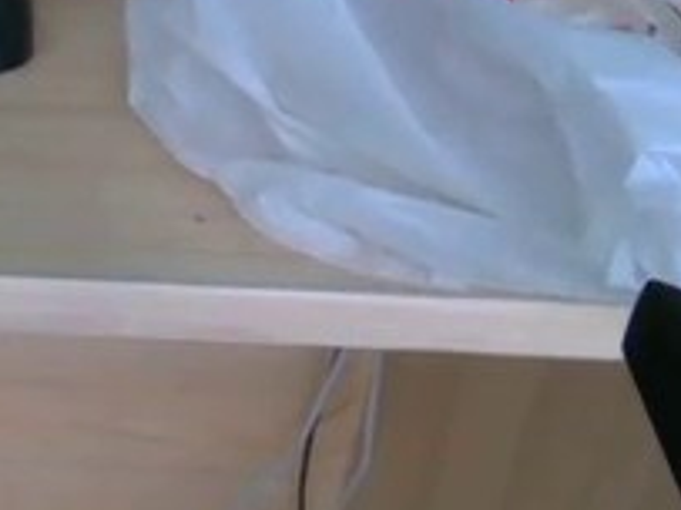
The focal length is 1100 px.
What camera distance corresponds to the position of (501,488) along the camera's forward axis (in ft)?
2.230

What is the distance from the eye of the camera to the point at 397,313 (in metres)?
0.318

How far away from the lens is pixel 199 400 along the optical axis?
0.921 meters

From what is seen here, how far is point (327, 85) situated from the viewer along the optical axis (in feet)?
1.077

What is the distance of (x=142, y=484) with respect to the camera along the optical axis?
961 millimetres

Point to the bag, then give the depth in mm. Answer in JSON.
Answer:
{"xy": [571, 105], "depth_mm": 256}

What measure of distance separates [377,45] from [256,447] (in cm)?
68.5

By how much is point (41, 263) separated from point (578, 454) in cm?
37.5

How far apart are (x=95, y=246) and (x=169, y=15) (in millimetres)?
93

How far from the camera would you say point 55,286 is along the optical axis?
0.963ft

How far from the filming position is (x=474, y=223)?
1.019 feet

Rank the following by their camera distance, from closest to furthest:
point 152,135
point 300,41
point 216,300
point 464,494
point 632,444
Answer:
point 216,300, point 300,41, point 152,135, point 632,444, point 464,494

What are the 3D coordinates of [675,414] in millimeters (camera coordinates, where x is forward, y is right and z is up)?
(132, 36, -18)

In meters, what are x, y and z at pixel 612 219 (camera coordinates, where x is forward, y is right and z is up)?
(0.248, 0.055, 0.006)

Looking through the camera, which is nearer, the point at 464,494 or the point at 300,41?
the point at 300,41

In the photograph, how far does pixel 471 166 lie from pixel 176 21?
115mm

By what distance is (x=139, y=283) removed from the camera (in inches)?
11.80

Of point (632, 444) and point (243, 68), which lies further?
point (632, 444)
